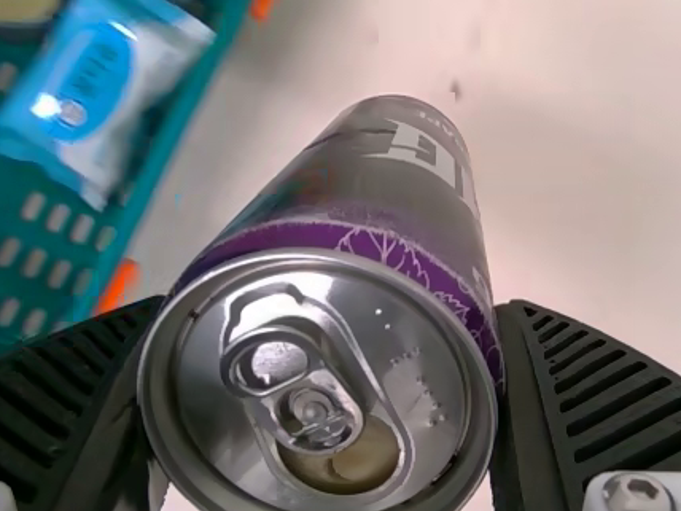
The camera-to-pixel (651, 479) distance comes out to 6.7 centimeters.
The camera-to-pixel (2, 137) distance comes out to 42.3 centimeters.
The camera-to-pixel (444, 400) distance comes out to 9.4 centimeters.
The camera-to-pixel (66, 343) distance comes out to 10.6 centimeters.
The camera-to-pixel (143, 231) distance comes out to 32.6 centimeters.
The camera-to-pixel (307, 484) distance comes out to 10.0 centimeters.
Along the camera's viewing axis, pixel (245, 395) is 9.4 centimeters out.
